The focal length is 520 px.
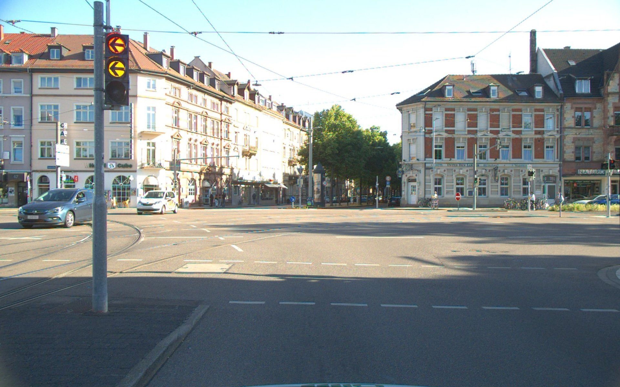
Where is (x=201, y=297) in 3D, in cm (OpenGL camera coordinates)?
(-156, -141, -717)

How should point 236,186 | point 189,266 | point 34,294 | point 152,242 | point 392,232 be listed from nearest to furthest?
1. point 34,294
2. point 189,266
3. point 152,242
4. point 392,232
5. point 236,186

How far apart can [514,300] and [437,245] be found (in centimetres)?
716

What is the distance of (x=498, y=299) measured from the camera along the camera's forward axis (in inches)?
298

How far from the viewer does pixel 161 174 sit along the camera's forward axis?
192 ft

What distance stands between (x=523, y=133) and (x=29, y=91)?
2150 inches

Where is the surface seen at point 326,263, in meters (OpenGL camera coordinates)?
(0.24, -1.44, -10.76)

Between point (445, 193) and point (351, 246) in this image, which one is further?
point (445, 193)

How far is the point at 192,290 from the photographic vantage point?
760 cm

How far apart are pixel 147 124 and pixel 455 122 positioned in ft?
112

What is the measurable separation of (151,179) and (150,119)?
6.40 m

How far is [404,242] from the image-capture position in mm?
15056

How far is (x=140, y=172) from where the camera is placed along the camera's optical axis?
5709cm

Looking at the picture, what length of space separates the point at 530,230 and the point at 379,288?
13.8 metres

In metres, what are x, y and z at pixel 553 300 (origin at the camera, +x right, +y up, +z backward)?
(3.44, -1.52, -7.54)

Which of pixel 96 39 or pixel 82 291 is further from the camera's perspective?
pixel 82 291

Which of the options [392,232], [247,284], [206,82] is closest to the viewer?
[247,284]

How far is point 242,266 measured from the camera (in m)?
9.94

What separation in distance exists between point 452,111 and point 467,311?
53.8 metres

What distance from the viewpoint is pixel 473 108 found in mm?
58046

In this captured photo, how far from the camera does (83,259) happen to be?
1087 cm

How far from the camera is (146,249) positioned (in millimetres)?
12838

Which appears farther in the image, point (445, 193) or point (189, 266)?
point (445, 193)
